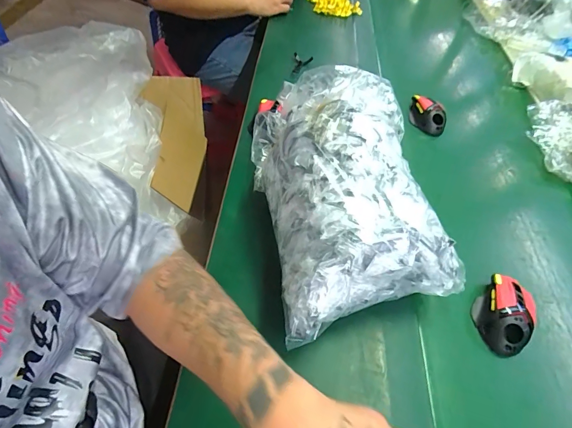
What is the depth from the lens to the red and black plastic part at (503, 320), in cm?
49.4
